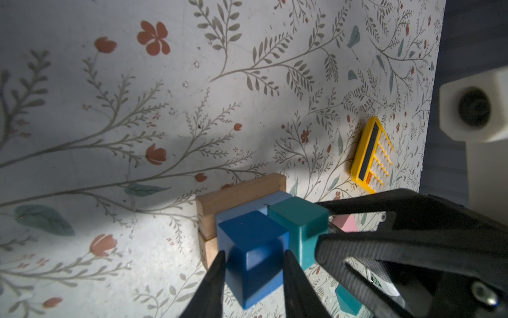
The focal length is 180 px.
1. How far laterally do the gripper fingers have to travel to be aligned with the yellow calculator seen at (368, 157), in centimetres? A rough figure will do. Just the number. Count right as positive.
16
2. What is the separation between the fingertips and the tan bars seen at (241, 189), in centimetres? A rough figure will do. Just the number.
5
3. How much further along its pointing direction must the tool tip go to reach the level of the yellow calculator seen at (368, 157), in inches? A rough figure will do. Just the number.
6
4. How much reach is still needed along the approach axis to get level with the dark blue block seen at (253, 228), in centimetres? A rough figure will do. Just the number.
1
